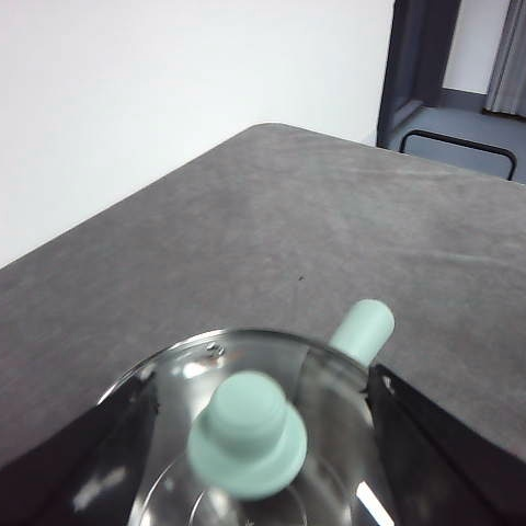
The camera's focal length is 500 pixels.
(1) How far is the fingertip position from the mint-green knob at 248,438 in inches?
Solution: It's 3.1 inches.
